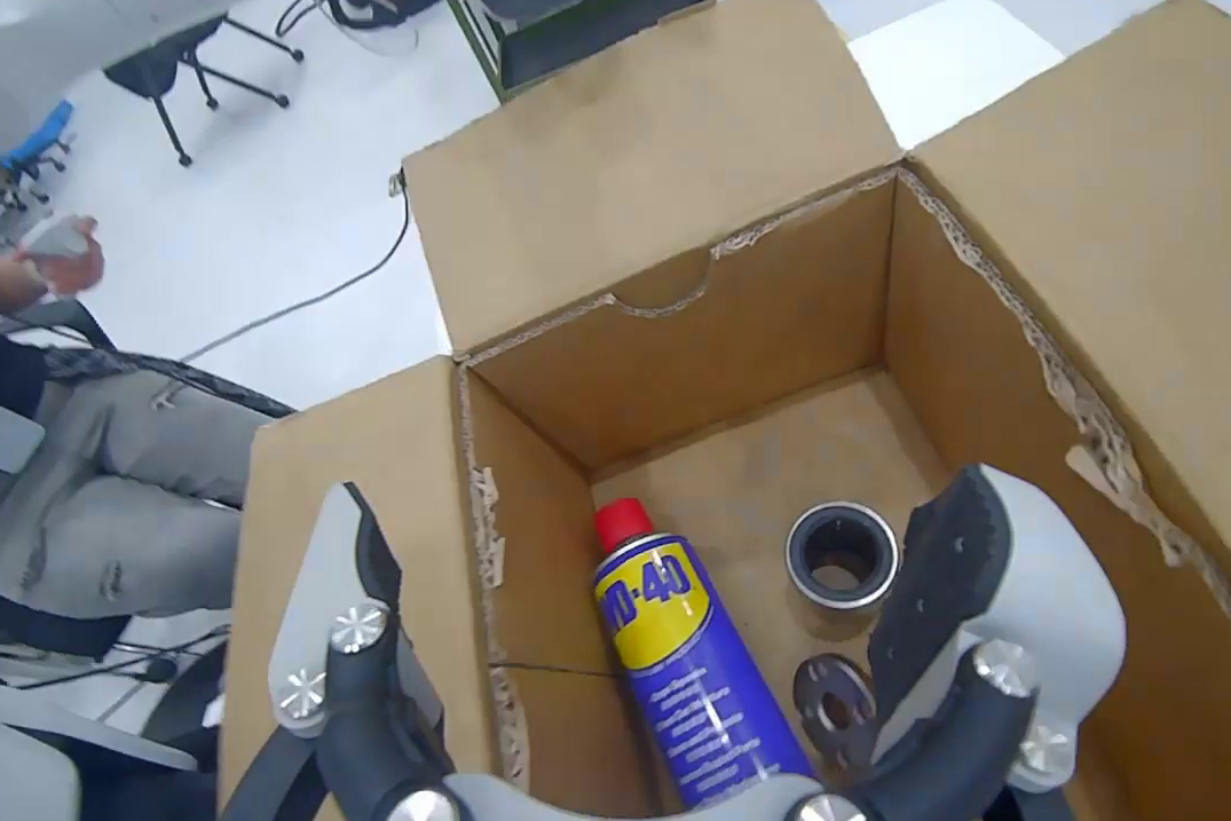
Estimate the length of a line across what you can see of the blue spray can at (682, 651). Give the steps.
Actual size ~ 5.9 cm
Edge pixels: (628, 676), (735, 629)
Size in the image = sqrt((735 - 628)**2 + (676 - 629)**2) = 117 px
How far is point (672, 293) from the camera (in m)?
0.266
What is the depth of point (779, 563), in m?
0.331
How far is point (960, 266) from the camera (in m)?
0.212
